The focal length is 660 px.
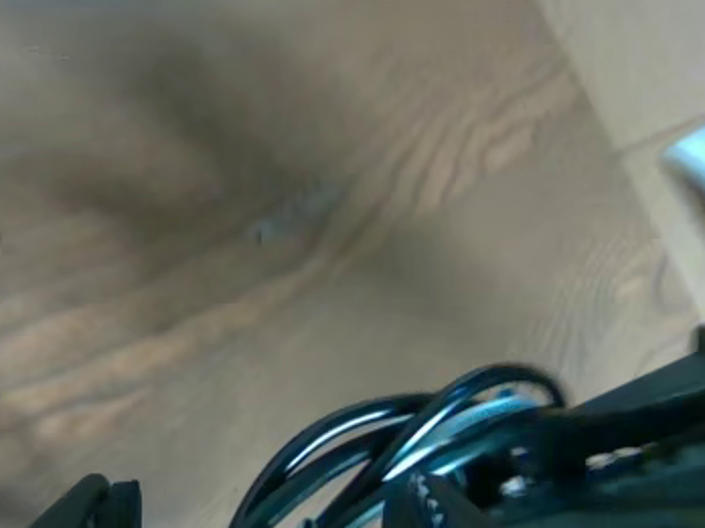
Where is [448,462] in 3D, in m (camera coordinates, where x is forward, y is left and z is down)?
(0.139, -0.019, 0.041)

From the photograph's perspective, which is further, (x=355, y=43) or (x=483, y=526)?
(x=355, y=43)

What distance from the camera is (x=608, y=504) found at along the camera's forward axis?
15.0 cm

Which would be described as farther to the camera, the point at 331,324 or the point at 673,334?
the point at 673,334

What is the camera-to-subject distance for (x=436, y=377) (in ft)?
1.445

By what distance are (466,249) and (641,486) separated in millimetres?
367

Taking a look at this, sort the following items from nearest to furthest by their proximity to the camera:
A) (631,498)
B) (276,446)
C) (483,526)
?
(483,526) → (631,498) → (276,446)

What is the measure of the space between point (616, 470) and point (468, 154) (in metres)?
0.426

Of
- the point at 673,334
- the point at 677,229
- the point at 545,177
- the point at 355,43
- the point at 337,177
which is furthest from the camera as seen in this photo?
the point at 677,229

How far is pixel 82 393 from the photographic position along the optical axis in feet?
0.884

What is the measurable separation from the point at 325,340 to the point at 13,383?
177 mm

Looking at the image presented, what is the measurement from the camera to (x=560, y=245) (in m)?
0.619

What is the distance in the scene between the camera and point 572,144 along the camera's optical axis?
706mm

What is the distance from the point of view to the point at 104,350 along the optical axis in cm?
28.3

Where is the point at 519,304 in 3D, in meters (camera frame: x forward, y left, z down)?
(0.539, -0.129, 0.032)

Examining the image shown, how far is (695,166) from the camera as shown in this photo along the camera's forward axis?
148 millimetres

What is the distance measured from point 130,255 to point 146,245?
0.011 metres

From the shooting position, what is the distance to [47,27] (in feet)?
1.030

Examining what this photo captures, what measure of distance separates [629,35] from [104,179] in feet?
2.027

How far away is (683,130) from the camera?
742 millimetres

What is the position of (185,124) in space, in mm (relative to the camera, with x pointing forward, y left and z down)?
(357, 93, -77)

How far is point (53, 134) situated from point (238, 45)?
5.85 inches

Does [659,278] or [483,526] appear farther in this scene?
[659,278]
